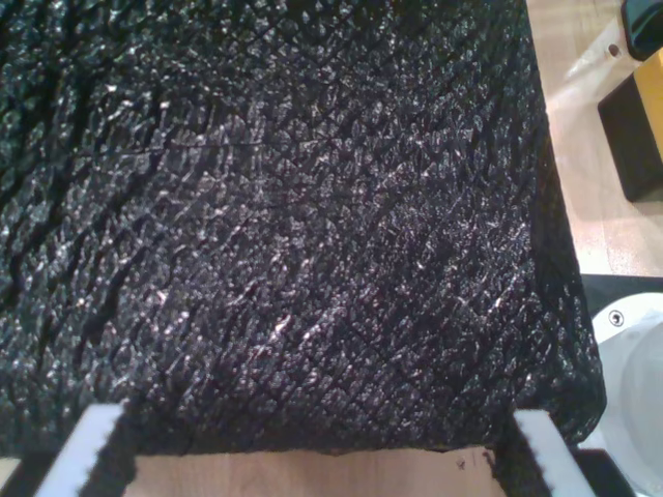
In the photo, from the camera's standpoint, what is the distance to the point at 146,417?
19.4 centimetres

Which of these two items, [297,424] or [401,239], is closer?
[297,424]

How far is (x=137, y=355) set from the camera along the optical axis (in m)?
0.197

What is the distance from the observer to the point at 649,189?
357 mm

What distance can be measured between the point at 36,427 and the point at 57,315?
0.110 ft

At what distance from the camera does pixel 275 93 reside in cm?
24.5

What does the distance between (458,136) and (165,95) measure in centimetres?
11.5

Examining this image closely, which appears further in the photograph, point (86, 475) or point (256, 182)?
point (256, 182)

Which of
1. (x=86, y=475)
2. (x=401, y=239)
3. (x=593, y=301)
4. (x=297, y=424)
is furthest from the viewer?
(x=593, y=301)

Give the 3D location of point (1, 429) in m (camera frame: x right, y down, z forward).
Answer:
(-0.097, 0.052, 0.187)

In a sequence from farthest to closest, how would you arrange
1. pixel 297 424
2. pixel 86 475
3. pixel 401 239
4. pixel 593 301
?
pixel 593 301 > pixel 401 239 > pixel 297 424 > pixel 86 475

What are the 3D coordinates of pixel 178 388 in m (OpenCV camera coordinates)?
(-0.048, 0.042, 0.198)

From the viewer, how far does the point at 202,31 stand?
24.9 centimetres

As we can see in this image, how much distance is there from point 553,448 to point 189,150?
162mm

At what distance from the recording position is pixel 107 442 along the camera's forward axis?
112mm

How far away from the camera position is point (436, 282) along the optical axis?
0.749 ft

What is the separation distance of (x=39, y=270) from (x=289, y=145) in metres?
0.096

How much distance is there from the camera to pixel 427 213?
0.238 metres

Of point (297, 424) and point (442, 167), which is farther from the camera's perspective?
point (442, 167)

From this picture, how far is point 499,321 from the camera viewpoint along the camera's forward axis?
0.229 m

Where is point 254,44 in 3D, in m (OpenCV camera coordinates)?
(-0.031, -0.083, 0.252)

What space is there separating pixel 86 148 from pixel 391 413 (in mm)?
137

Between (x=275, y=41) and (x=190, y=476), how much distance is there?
0.188 meters
